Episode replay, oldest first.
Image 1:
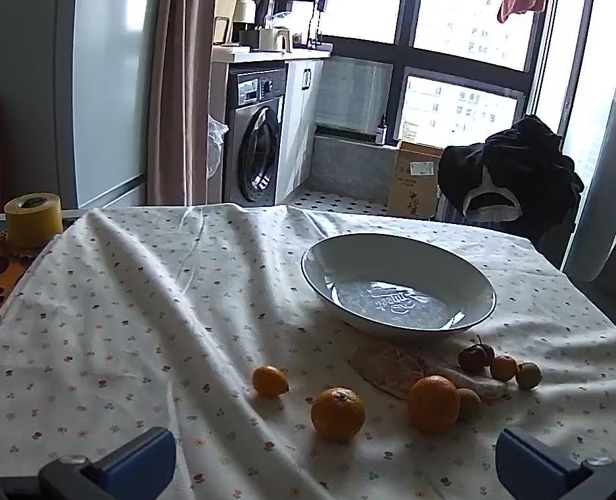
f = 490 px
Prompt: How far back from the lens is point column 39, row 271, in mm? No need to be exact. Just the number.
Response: 484

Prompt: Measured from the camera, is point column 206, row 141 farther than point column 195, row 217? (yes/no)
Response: yes

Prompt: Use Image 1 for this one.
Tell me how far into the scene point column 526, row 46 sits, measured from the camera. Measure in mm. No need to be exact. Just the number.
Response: 2577

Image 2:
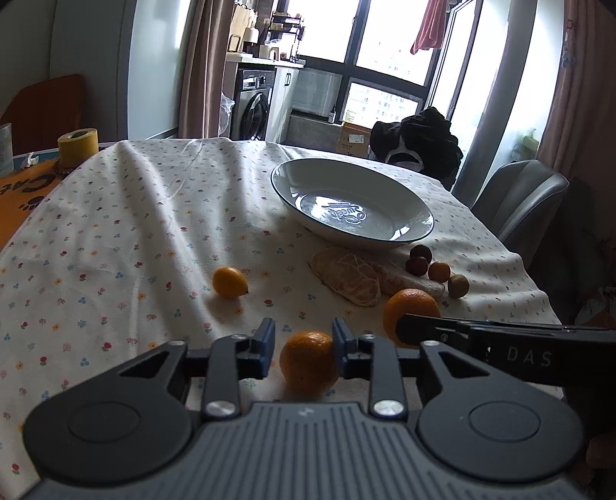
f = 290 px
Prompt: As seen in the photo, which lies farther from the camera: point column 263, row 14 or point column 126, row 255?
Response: point column 263, row 14

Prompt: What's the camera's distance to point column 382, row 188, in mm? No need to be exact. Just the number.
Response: 402

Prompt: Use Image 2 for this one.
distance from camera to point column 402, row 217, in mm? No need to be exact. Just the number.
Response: 362

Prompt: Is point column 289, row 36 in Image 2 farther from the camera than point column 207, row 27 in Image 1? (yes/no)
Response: yes

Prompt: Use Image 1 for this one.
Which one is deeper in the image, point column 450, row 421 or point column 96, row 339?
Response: point column 96, row 339

